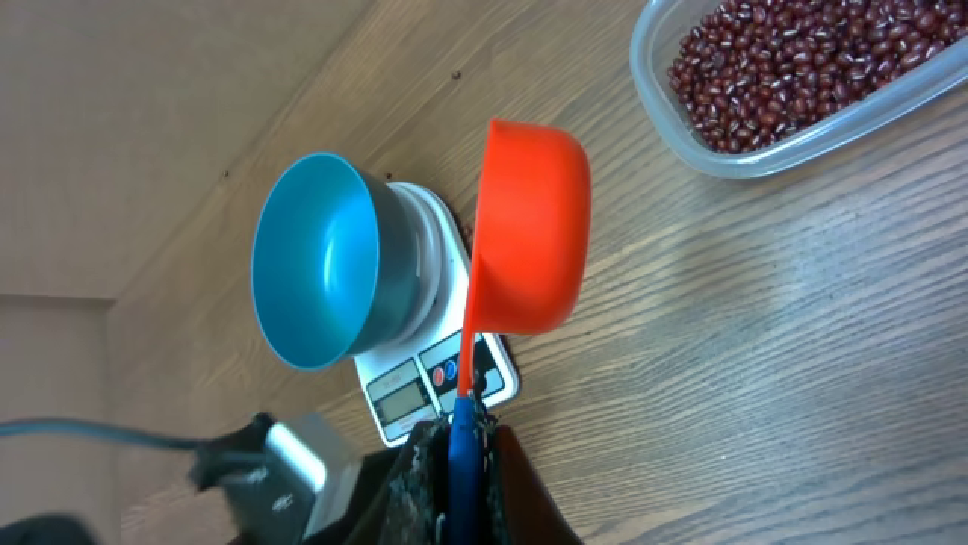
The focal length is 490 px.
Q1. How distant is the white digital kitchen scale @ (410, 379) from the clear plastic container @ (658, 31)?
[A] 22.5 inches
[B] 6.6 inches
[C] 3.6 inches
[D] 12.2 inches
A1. [D]

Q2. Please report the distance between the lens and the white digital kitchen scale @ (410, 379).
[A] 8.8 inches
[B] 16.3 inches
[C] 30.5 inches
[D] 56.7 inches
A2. [B]

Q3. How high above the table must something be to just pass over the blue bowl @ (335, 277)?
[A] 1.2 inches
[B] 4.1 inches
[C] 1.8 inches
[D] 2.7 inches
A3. [B]

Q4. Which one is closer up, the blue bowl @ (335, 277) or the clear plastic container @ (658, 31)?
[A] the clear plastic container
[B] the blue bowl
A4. [A]

